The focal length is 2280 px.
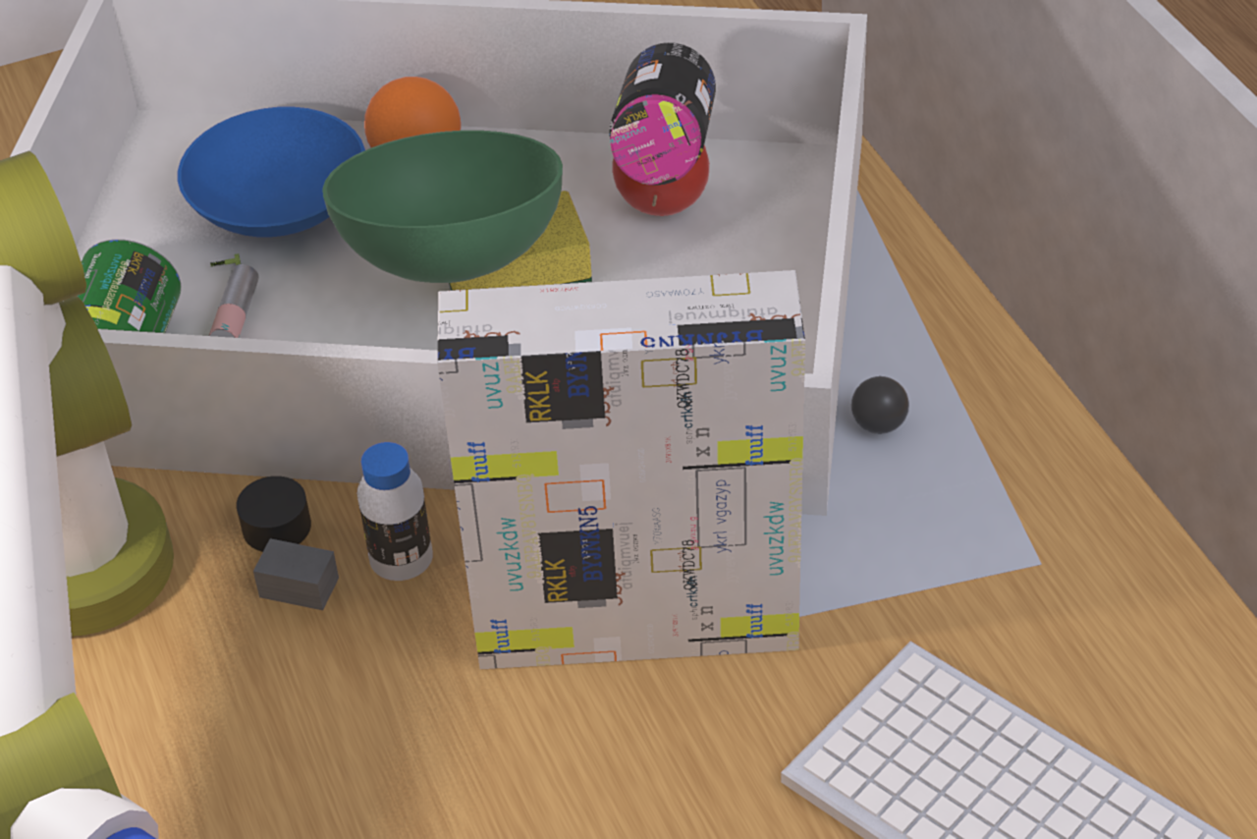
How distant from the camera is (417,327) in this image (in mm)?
1662

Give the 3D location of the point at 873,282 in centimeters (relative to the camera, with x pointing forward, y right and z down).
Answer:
(168.1, 18.1, -10.1)

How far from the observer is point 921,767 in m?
1.359

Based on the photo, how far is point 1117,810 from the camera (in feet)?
4.365

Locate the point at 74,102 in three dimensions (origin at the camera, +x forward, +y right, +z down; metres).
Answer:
(1.717, -0.418, -0.239)

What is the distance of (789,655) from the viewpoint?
144.1 cm

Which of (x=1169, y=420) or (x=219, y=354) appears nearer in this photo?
(x=219, y=354)

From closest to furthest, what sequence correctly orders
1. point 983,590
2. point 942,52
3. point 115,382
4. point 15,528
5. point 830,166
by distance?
point 15,528 → point 115,382 → point 983,590 → point 830,166 → point 942,52

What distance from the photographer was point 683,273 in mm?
1692

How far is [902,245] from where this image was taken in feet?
5.608

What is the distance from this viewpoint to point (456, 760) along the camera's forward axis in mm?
1394

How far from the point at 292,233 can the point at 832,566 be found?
0.505 metres

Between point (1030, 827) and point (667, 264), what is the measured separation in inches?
21.82

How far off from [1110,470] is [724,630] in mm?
306

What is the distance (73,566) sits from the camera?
1.460m

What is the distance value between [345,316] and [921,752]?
0.564m

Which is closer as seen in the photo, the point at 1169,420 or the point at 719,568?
the point at 719,568
